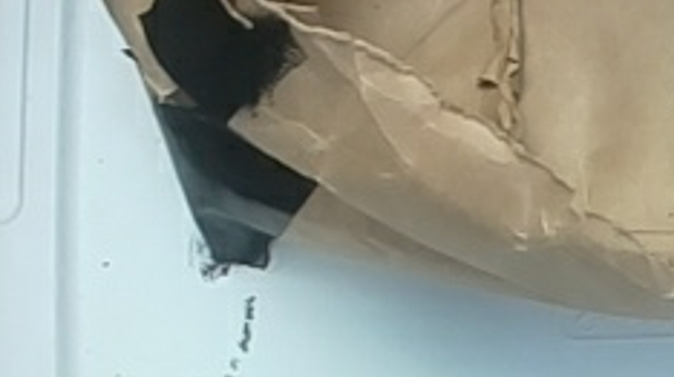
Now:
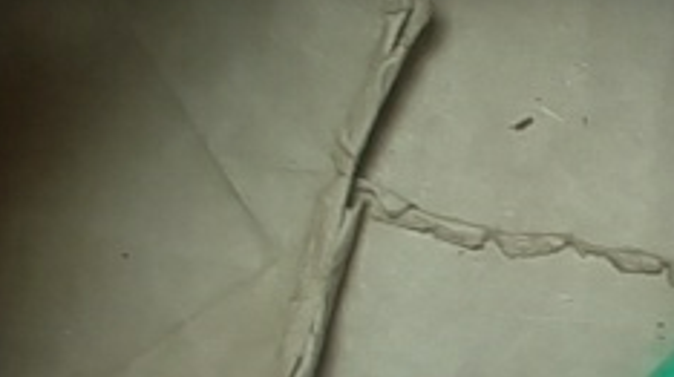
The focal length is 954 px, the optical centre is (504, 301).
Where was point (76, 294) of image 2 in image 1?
[349, 36]
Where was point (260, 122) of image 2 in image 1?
out of view
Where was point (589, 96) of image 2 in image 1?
out of view
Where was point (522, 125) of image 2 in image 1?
out of view
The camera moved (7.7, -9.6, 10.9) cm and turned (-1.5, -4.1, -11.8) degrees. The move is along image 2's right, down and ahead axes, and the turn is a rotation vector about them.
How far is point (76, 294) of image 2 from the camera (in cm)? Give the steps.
Same point in image 1: (349, 36)
Lens distortion: small
Corrected for the turn = (349, 36) rotated by (1.5, 4.1, 11.8) degrees = (477, -8)
Disparity in x = 477 - 76 = 401 px
Pixels from centre = 477 - 504 = -27 px
Depth = (focal length * move right - pixels from centre * move ahead) / disparity = (954 * 7.7 - (-27) * 10.9) / 401 = (7345.8 - (-294.3)) / 401 = 7640.1 / 401 = 19.1 cm
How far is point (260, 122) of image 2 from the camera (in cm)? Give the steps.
Same point in image 1: out of view, so can't triangulate
Depth: about 18.8 cm
